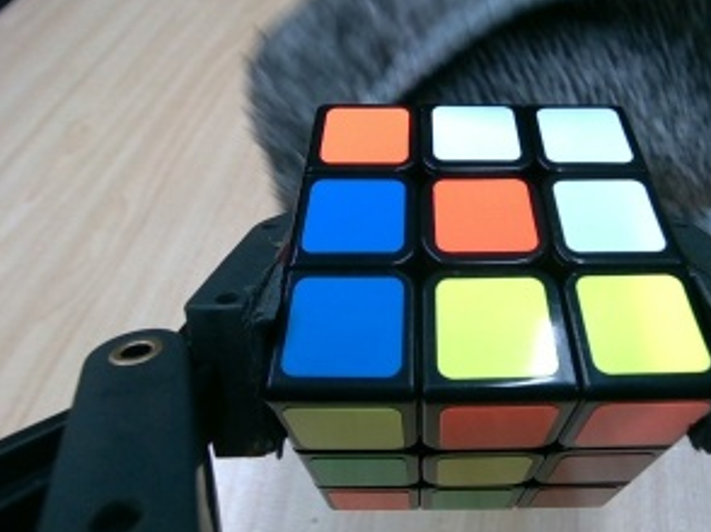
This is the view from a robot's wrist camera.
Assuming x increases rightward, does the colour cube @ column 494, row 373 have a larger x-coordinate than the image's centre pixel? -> yes
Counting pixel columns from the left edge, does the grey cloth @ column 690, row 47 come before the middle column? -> no
